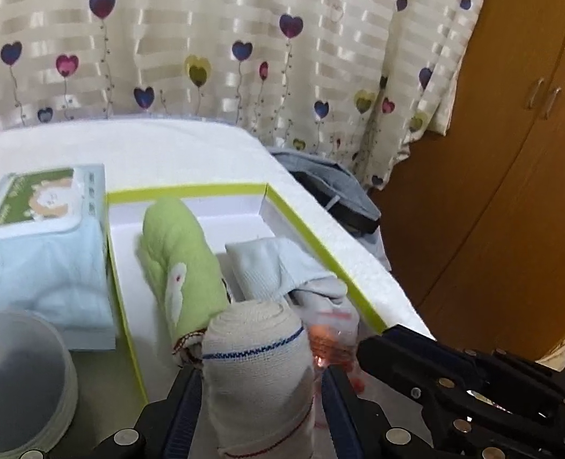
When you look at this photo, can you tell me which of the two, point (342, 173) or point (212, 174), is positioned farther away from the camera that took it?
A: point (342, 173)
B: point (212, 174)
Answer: A
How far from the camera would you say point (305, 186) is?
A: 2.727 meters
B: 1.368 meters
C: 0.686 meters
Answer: C
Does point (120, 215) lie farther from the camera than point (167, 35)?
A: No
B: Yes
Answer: A
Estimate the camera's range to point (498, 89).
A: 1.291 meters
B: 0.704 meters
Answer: B
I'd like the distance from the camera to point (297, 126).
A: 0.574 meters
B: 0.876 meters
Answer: B
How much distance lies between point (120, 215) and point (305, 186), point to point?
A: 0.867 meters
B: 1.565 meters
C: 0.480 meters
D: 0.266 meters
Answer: C
